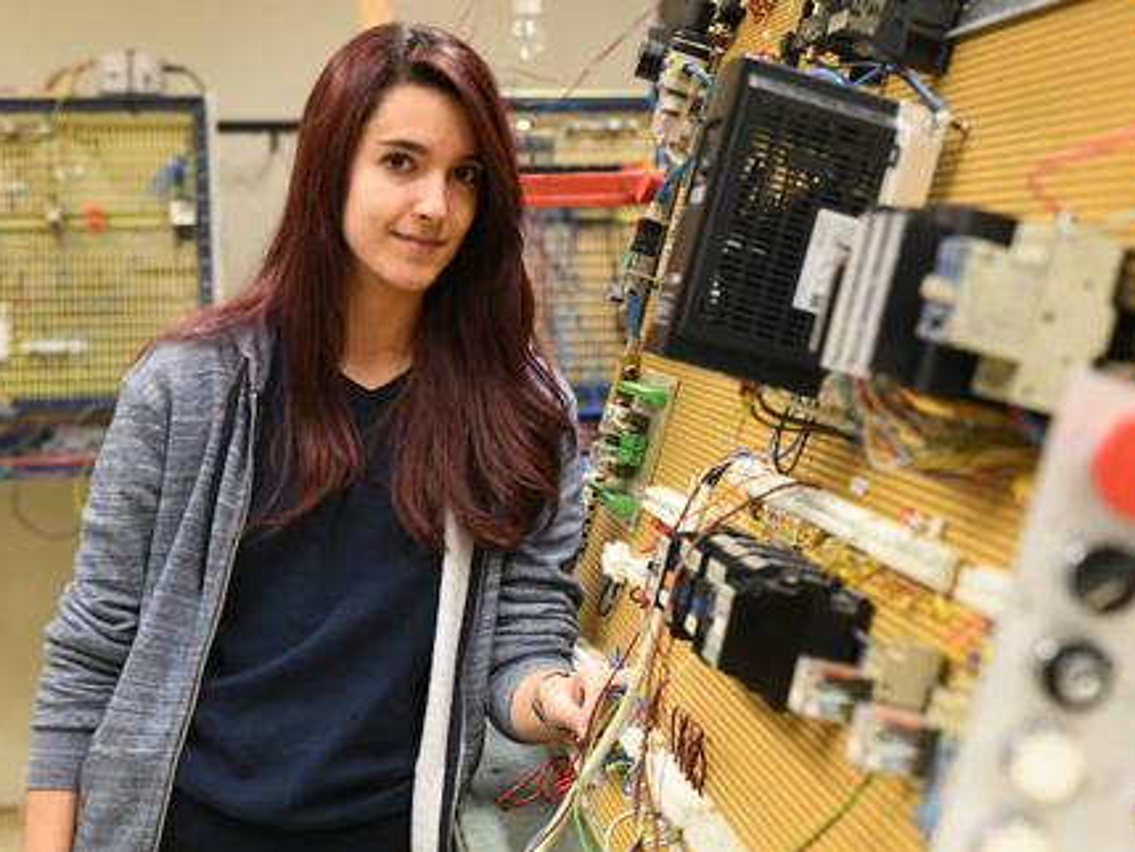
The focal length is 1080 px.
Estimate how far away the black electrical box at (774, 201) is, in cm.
101.6
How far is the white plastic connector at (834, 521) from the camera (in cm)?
97.7
